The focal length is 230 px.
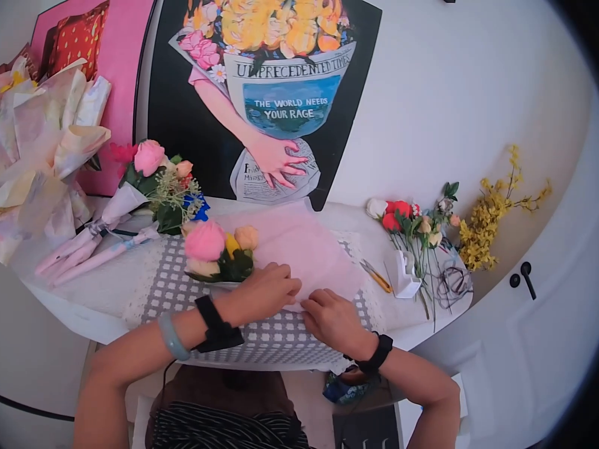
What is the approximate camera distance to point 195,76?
358 mm

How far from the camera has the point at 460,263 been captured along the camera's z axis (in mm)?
641

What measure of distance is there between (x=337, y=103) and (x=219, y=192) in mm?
346

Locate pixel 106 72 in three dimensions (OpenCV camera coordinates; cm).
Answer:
(-39.5, -32.8, 27.1)

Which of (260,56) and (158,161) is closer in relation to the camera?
(158,161)

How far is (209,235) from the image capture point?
0.296 m

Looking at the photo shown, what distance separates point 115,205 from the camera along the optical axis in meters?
0.297

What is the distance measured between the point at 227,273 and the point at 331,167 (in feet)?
1.140

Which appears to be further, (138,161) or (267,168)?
(267,168)

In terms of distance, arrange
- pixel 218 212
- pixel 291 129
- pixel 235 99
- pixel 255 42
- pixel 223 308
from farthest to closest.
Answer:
pixel 218 212, pixel 291 129, pixel 235 99, pixel 255 42, pixel 223 308

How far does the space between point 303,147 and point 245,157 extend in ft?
0.431

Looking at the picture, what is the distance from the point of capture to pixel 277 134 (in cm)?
46.9

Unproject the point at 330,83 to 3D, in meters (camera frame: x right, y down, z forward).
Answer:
(0.074, -0.294, 0.417)

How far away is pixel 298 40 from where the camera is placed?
13.81 inches

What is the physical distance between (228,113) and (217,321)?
0.393 meters

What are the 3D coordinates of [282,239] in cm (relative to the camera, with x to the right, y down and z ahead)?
(-3.5, 3.2, 48.2)

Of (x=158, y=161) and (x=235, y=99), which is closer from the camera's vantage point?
(x=158, y=161)

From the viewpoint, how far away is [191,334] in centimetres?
23.1

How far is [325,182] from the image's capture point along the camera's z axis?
1.851ft

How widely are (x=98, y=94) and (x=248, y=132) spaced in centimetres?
35.1

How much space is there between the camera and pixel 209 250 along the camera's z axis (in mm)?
294

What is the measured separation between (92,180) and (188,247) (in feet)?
1.248

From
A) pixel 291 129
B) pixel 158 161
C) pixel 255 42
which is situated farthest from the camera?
pixel 291 129
